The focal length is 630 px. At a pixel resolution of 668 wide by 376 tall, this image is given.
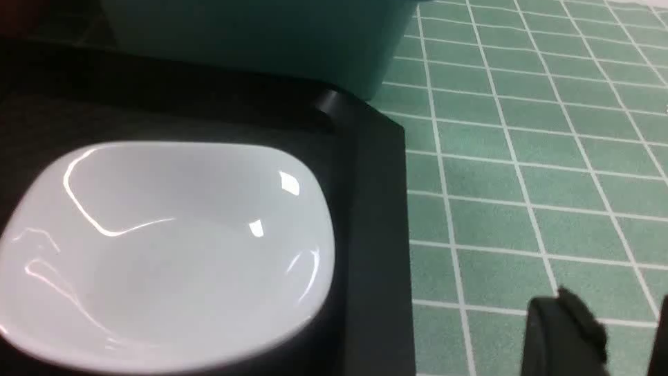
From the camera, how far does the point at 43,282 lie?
0.830 feet

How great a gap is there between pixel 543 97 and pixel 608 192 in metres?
0.110

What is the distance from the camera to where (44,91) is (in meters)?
0.391

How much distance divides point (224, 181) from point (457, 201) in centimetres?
12.9

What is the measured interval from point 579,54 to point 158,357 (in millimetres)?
429

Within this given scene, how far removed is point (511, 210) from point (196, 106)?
0.199 meters

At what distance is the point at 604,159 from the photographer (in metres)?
0.396

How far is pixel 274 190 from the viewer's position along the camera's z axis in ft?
1.003

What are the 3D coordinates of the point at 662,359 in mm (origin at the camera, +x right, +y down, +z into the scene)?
(52, 27, 97)

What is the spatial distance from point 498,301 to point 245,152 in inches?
5.62

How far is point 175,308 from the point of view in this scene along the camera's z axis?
268mm

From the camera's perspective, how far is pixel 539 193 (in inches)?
14.26

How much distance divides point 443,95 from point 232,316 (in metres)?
0.244

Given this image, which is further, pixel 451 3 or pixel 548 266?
pixel 451 3

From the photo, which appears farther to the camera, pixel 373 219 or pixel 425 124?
pixel 425 124

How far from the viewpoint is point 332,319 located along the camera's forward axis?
0.250 metres

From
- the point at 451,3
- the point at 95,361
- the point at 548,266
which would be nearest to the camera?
the point at 95,361

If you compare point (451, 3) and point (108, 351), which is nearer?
point (108, 351)

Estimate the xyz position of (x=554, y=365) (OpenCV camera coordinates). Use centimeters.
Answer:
(3.2, 2.5, 8.8)

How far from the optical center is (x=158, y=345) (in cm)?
24.8

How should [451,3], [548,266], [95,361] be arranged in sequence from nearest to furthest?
[95,361], [548,266], [451,3]

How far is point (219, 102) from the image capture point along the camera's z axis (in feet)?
1.294

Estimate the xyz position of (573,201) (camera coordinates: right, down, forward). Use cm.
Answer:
(14.0, 0.8, 35.9)
